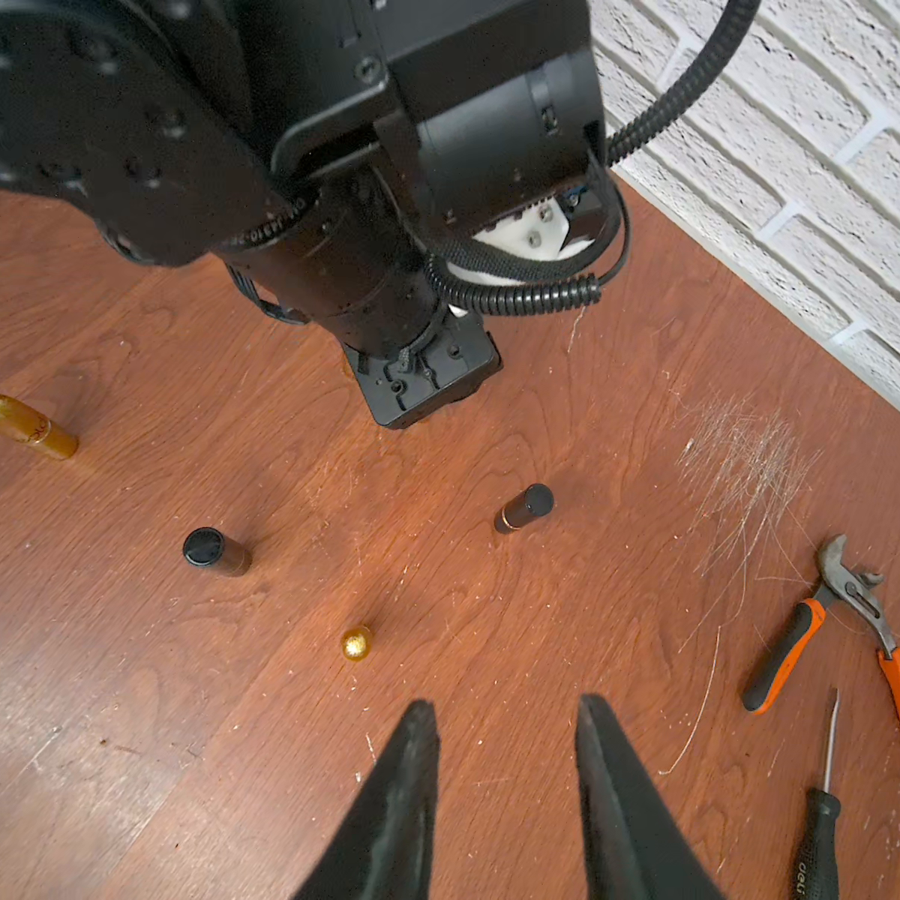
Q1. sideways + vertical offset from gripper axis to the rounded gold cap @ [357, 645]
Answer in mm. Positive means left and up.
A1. [+89, -129]

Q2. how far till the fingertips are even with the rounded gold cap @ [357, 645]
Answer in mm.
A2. 140

